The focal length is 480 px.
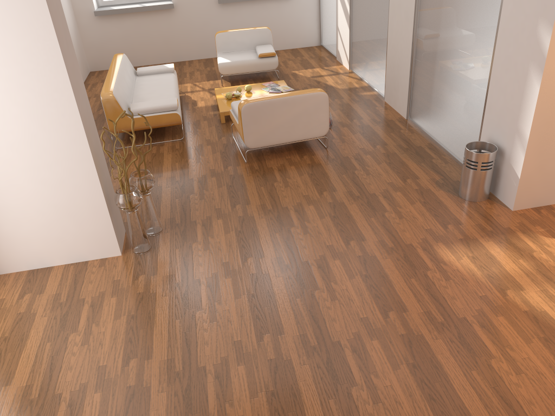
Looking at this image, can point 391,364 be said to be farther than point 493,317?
No

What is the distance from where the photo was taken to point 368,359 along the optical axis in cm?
273

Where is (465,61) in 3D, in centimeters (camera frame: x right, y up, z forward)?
(168, 132, 431)

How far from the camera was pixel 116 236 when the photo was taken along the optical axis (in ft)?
12.1

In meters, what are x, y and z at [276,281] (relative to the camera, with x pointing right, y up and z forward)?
(-0.01, -0.52, 3.36)

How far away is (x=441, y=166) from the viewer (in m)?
4.66

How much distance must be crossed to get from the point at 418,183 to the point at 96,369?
3.08 m

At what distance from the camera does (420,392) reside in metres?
2.52

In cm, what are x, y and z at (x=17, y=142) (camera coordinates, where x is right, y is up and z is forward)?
(-172, 44, 318)

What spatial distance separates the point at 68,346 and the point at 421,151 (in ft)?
12.2

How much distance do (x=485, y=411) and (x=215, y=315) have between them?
64.8 inches

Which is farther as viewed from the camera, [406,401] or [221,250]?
[221,250]

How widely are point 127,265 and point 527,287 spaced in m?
2.82

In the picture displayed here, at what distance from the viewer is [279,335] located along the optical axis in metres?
2.93

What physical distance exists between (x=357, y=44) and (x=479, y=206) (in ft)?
13.0

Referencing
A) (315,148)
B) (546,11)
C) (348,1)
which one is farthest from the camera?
(348,1)

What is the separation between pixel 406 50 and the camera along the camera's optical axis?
5445mm

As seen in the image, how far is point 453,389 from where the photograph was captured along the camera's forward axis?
2.53m

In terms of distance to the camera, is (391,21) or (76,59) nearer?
(76,59)

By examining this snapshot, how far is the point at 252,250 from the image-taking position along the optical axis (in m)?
3.70

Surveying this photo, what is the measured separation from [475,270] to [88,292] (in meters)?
2.71

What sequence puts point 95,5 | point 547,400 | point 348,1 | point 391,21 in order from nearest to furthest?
1. point 547,400
2. point 391,21
3. point 348,1
4. point 95,5

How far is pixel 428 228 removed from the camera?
12.4ft
